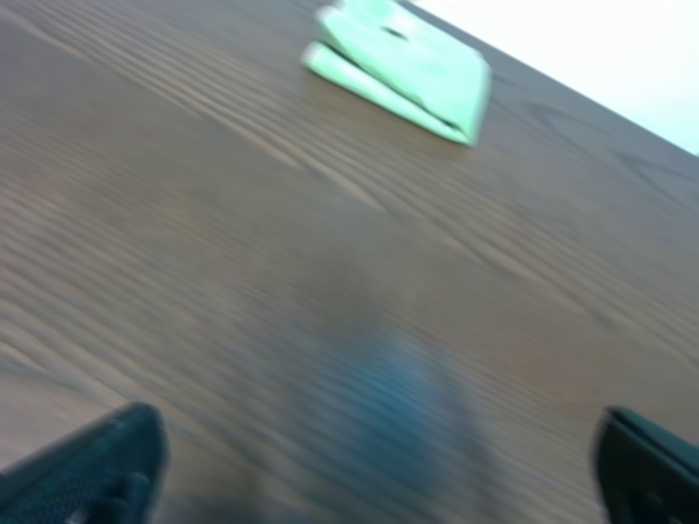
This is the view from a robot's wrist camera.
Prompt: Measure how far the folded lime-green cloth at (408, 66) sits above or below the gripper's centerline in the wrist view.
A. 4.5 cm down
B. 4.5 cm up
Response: B

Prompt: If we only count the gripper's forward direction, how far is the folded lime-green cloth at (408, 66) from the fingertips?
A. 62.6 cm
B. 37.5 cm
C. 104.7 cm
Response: B

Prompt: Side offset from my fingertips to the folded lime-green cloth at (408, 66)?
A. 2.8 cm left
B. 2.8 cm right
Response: B

